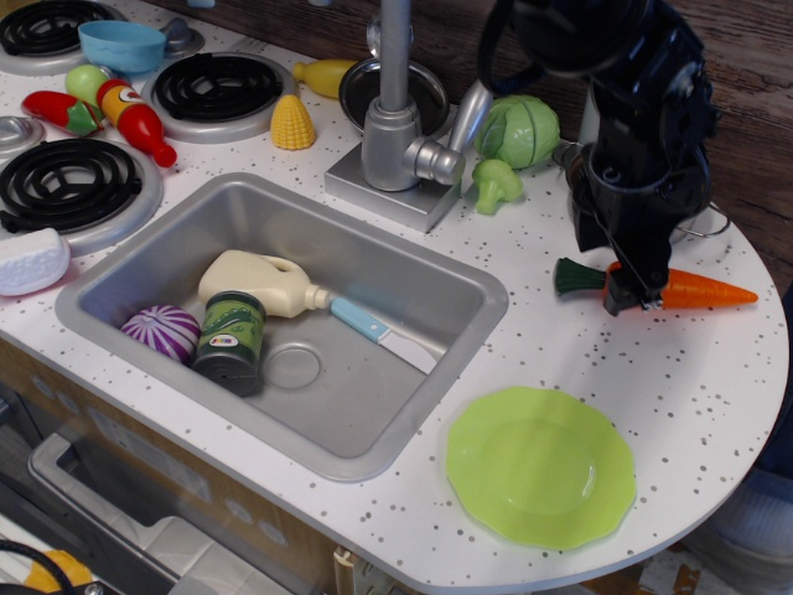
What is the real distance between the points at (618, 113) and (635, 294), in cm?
11.3
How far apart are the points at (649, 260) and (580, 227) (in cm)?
7.6
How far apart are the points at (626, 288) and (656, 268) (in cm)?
2.2
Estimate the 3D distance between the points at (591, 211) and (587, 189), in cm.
1.6
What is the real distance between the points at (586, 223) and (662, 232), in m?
0.065
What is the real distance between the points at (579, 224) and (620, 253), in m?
0.047
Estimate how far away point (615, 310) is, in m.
0.442
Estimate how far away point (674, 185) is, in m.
0.381
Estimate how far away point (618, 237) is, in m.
0.409
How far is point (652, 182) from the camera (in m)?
0.369
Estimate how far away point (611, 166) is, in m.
0.377
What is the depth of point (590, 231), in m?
0.473
